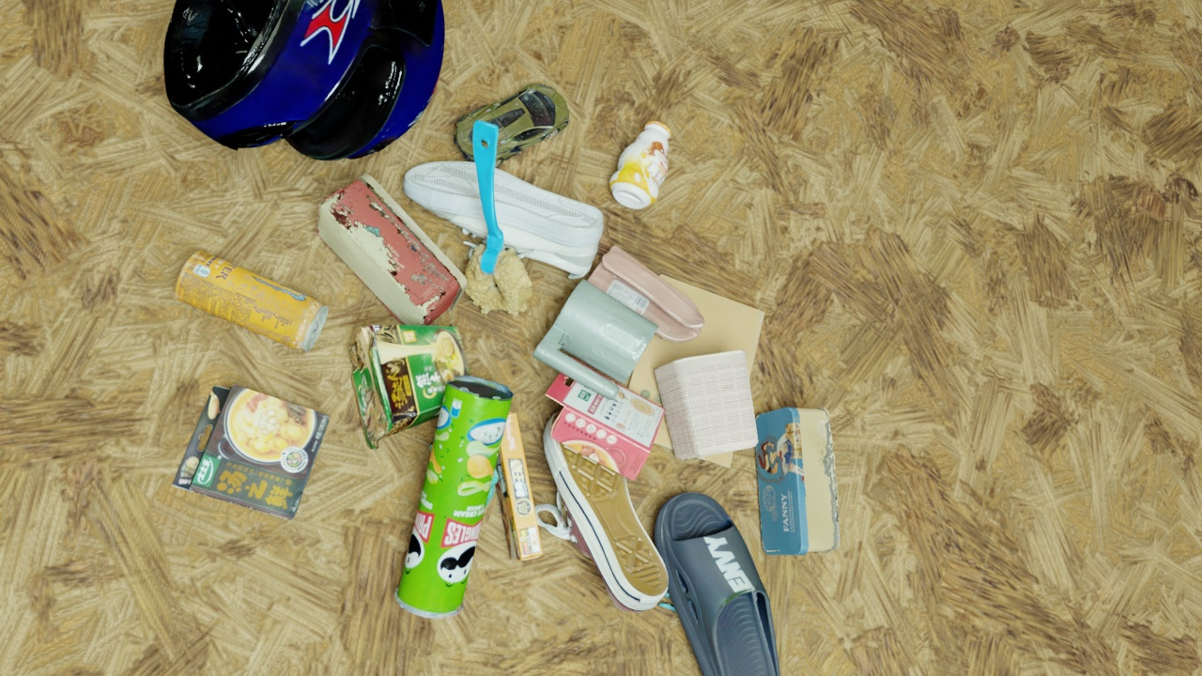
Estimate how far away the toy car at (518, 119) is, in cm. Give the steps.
Edge pixels: (460, 150), (564, 98)
Physical span across the line of sight ≈ 14.2 cm
Span in the image = √((564 - 460)² + (150 - 98)²) = 116 px
Focal length ≈ 860 px
Distance from the camera = focal length · physical span / span in the image = 860 · 14.2 / 116 = 105.3 cm
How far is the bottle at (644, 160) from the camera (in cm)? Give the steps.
Edge pixels: (661, 123), (625, 207)
Physical span across the line of sight ≈ 11.4 cm
Span in the image = √((661 - 625)² + (207 - 123)²) = 91 px
Distance from the camera = focal length · physical span / span in the image = 860 · 11.4 / 91 = 107.7 cm
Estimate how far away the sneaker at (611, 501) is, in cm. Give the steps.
Edge pixels: (555, 414), (649, 608)
Physical span across the line of sight ≈ 23.4 cm
Span in the image = √((649 - 555)² + (608 - 414)²) = 216 px
Distance from the camera = focal length · physical span / span in the image = 860 · 23.4 / 216 = 93.2 cm
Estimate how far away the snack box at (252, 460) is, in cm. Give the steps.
Edge pixels: (194, 431), (312, 469)
Physical span across the line of sight ≈ 12.8 cm
Span in the image = √((312 - 194)² + (469 - 431)²) = 124 px
Distance from the camera = focal length · physical span / span in the image = 860 · 12.8 / 124 = 88.8 cm
